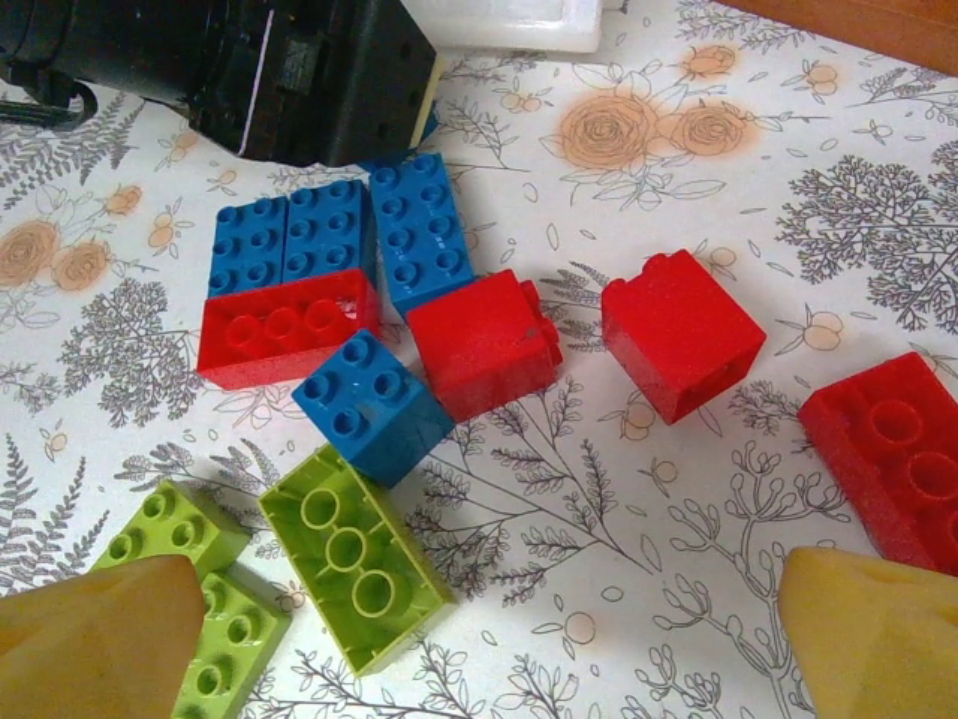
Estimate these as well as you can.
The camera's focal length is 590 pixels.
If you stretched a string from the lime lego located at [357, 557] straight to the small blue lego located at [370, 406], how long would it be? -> about 4.9 centimeters
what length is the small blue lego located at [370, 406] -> about 4.8 centimeters
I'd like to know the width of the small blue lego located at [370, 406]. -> about 3.1 centimeters
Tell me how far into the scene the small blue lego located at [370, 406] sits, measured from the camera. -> about 17.5 centimeters
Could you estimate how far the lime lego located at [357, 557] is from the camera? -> about 18.3 centimeters
